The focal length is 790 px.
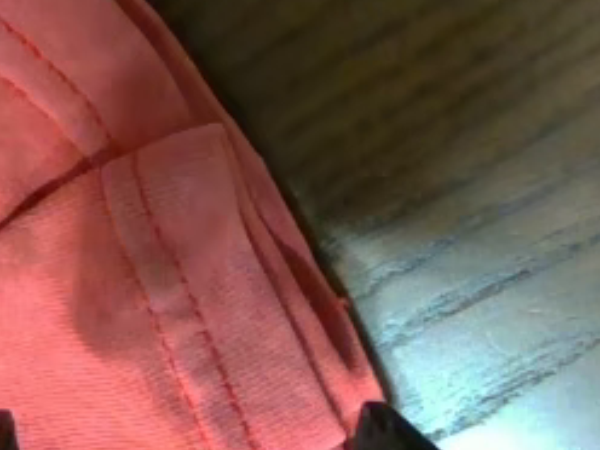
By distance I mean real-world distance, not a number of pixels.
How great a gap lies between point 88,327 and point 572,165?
3.00 inches

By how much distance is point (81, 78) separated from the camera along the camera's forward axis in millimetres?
110

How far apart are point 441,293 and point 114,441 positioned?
5.7cm

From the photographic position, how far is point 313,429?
12.3cm

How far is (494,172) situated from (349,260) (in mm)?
25

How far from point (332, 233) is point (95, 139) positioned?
39mm

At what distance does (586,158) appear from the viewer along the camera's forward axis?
11.8 centimetres

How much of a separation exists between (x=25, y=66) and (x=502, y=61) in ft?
0.223

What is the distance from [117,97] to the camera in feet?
0.366

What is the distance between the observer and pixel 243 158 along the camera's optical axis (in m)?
0.117

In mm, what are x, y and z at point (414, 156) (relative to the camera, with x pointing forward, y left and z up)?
(119, -16, 10)

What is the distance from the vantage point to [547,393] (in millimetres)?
129

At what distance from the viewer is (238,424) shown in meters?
0.123

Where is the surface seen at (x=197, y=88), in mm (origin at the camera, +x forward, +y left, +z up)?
(114, 15, 20)

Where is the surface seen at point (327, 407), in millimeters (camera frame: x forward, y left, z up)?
(122, -4, -28)

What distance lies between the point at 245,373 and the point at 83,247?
31 millimetres

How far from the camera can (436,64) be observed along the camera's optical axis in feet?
0.377

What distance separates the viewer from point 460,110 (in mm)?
117
